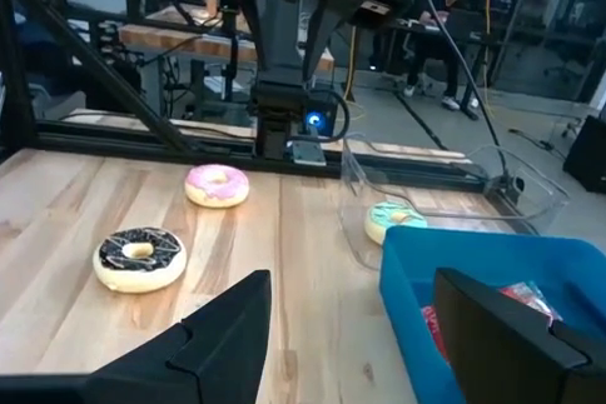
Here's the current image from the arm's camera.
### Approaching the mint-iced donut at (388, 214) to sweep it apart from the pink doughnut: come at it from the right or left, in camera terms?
left

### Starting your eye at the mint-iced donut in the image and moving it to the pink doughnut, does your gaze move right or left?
left

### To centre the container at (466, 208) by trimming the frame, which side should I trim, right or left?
left

